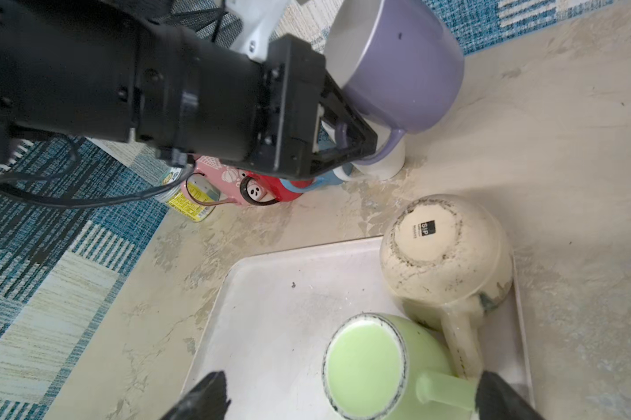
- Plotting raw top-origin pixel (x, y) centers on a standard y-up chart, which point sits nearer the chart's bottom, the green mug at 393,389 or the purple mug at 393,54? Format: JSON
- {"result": "the purple mug"}
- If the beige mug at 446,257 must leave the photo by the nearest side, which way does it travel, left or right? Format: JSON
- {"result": "right"}
